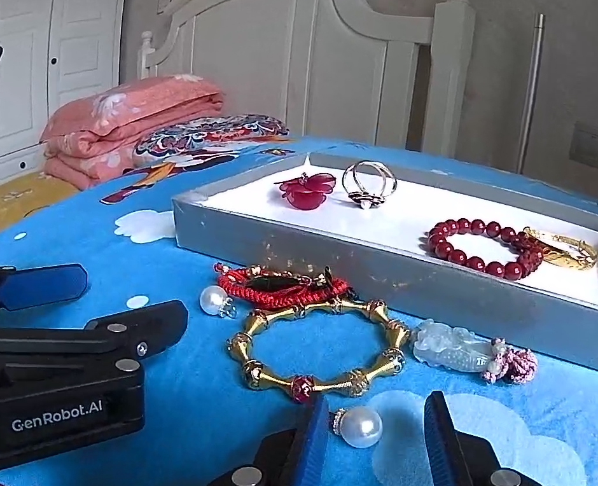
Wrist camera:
> How far into the scene is point 231,230, counting from the camera (m)? Format: JSON
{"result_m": 0.223}
> Compute the norm of the vector from point 41,369 to point 51,334. Measure in m. Format: JSON
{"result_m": 0.014}
> Tell me the distance between the camera and point 197,429. Measure in m. Format: JSON
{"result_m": 0.122}
> please estimate depth for point 558,433
Measure in m. Format: JSON
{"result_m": 0.108}
> Let me know the depth of point 226,201. Measure in m. Format: JSON
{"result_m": 0.291}
> Quick sanity check: point 41,369 more than 0.2 metres out from the camera? Format: JSON
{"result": false}
> Which of point 166,97 and point 51,334 is at the greater distance from the camera? Format: JSON
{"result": "point 166,97"}
